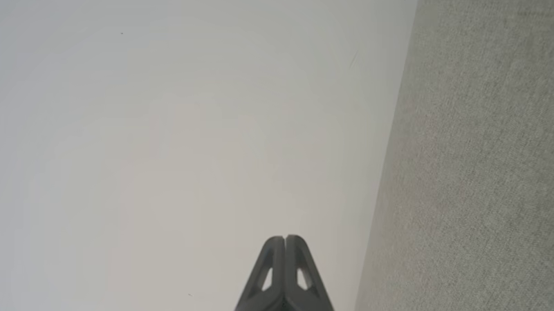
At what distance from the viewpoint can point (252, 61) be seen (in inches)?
21.02

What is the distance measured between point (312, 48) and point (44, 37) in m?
0.384

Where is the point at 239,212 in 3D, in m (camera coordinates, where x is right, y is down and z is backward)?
(-0.067, 0.103, -0.604)

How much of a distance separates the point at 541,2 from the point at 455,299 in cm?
17.6

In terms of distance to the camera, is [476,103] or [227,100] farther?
[227,100]

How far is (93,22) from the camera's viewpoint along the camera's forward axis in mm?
494

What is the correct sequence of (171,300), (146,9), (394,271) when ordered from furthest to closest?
(171,300), (146,9), (394,271)

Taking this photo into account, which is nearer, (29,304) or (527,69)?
(527,69)

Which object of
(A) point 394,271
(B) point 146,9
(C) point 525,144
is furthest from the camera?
(B) point 146,9

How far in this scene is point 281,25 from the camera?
0.520 meters

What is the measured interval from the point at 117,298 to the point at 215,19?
0.549 metres

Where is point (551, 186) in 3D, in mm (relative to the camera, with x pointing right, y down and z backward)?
(121, 13, -145)

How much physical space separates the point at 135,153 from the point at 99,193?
0.323ft

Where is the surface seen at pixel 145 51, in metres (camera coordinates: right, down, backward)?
(-0.194, -0.152, -0.516)

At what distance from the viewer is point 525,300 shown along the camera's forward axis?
0.155 m

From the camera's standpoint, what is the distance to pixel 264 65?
53.7 cm

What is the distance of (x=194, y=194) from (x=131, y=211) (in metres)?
0.115

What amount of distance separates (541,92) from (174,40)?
473mm

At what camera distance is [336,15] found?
0.516m

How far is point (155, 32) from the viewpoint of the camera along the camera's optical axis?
0.510 meters

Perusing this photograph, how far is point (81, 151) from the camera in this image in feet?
1.804

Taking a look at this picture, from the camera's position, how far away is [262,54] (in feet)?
1.746

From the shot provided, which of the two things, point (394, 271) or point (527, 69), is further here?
point (394, 271)
